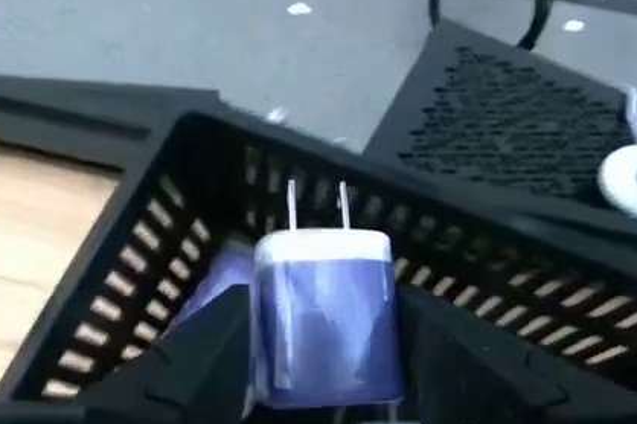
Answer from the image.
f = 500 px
Question: Identify whether the black slotted plastic basket at column 610, row 285 is left or right of the gripper in the image.
Answer: right

Question: How far away along the pointing direction is the black slotted plastic basket at column 610, row 285 from the gripper fingertips?
Answer: 0.2 inches

